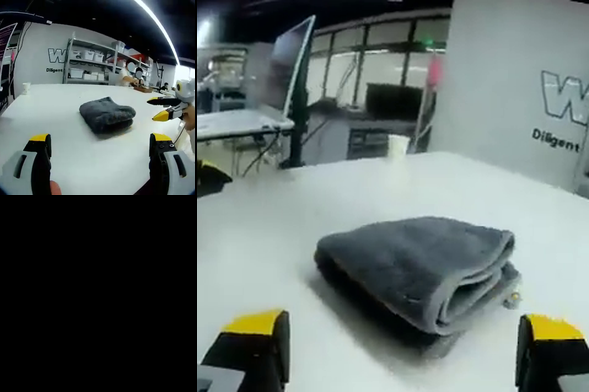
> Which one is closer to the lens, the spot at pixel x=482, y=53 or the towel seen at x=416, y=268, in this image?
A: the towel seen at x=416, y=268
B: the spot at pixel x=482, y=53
A
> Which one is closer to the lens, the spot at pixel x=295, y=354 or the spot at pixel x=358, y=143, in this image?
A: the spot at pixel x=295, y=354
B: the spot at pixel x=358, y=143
A
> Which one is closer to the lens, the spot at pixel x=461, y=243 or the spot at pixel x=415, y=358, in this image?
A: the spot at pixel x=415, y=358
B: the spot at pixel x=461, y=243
A
